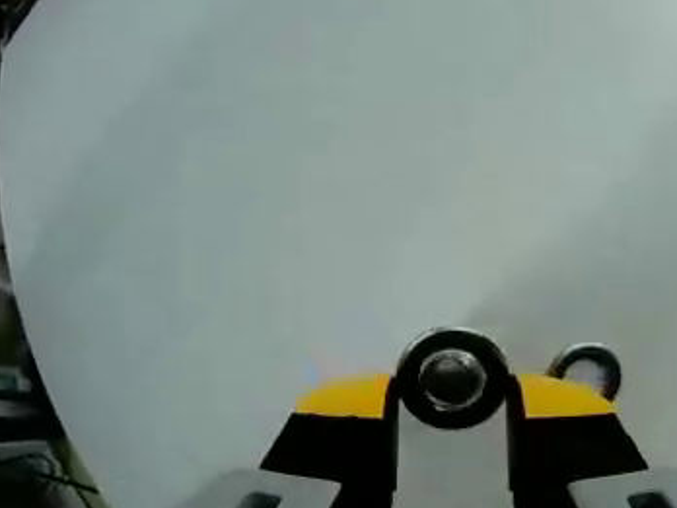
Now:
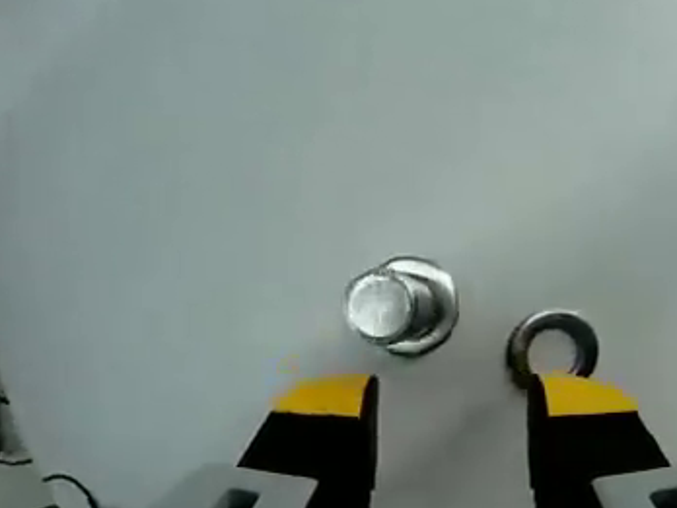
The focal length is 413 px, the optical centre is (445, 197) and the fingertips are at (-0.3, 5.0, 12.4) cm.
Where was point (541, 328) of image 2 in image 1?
[572, 360]
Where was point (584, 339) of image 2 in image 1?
[610, 365]
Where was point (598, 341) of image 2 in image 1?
[619, 365]
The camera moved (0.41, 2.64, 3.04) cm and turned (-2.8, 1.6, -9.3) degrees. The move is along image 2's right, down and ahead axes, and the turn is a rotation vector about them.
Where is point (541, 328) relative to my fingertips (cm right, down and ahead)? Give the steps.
In image 1: (572, 360)
Lens distortion: too large to triangulate
Depth by eye ≈ 15.4 cm
Right of the camera ≈ 3.8 cm
Down from the camera ≈ 5.2 cm
From the fingertips = (right, down, depth) - fingertips = (3.8, 5.2, 15.4) - (-0.3, 5.0, 12.4) = (4.1, 0.2, 3.0) cm
Between the fingers? no
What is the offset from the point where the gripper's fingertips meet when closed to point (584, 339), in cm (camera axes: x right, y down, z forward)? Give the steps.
In image 1: (610, 365)
Lens distortion: too large to triangulate
Depth by eye ≈ 15.0 cm
Right of the camera ≈ 5.5 cm
Down from the camera ≈ 5.6 cm
From the fingertips = (right, down, depth) - fingertips = (5.5, 5.6, 15.0) - (-0.3, 5.0, 12.4) = (5.8, 0.6, 2.6) cm
Between the fingers? no
